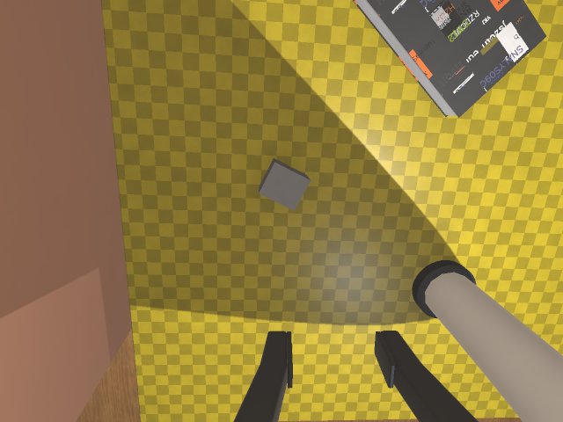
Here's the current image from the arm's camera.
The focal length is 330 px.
- Identify the one closer to the camera: the surface at (x=459, y=353) or the block located at (x=283, y=184). Answer in a sentence.
- The block located at (x=283, y=184) is closer.
- Figure out whether the surface at (x=478, y=389) or the surface at (x=3, y=253) is nearer the camera. Tell me briefly.
- Should be the surface at (x=3, y=253).
- Could you work out the distance between the surface at (x=105, y=229) and the book located at (x=456, y=43) in cm? Tell me briefly.
- approx 64.5cm
- Tell me the distance from the camera to the book located at (x=456, y=43). Give it in cm. Tell me briefly.
- 37.5cm, roughly.
- Measured from the camera, is the surface at (x=353, y=65) farther than the surface at (x=105, y=229)? (yes/no)
- no
- Estimate the distance between the camera and the surface at (x=228, y=152). Give it in cm. Tell me briefly.
- Somewhere near 42.5cm.
- What is the depth value of the surface at (x=431, y=134) in cm? Tell me briefly.
- 43.4cm, roughly.
